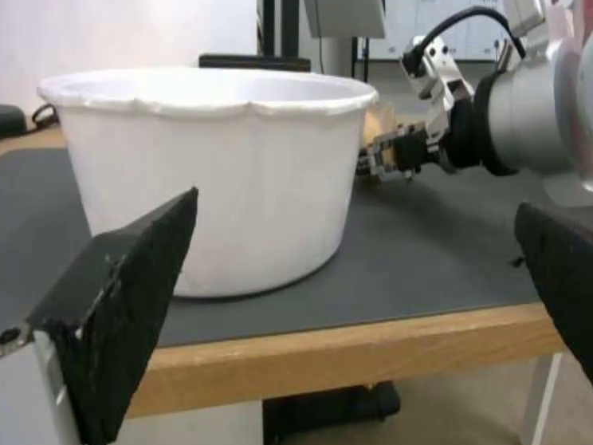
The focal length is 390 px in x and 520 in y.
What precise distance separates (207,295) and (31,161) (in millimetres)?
373

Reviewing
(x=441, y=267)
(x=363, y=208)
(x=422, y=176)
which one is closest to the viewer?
(x=441, y=267)

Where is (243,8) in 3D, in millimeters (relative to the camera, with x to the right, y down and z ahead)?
(-108, -333, 804)

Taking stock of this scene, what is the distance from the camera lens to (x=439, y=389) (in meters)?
1.401

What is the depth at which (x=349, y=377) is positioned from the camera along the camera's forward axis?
260mm

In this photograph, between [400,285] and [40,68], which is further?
[40,68]

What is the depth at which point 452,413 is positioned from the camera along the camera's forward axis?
4.315 feet

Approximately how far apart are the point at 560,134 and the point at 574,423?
137.8 cm

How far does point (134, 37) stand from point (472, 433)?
50.90 inches

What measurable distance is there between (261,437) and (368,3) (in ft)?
4.814

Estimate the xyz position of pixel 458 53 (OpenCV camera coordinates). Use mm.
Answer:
(1270, -989, 2910)

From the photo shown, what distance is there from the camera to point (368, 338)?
0.830 feet

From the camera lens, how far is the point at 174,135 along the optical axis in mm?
225

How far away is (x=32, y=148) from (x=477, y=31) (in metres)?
3.149

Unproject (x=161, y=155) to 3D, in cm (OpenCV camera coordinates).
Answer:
(-7.8, -2.9, 23.1)

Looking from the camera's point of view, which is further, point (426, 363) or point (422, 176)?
point (422, 176)

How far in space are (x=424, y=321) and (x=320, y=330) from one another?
7.2cm

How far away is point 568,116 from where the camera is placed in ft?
0.859

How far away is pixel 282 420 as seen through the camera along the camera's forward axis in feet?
4.038

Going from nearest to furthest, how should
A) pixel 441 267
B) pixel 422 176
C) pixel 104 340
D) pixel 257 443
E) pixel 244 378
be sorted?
pixel 104 340 → pixel 244 378 → pixel 441 267 → pixel 422 176 → pixel 257 443

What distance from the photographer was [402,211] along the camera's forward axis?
39.9 cm

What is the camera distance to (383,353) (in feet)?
0.836

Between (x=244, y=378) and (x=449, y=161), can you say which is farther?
(x=449, y=161)
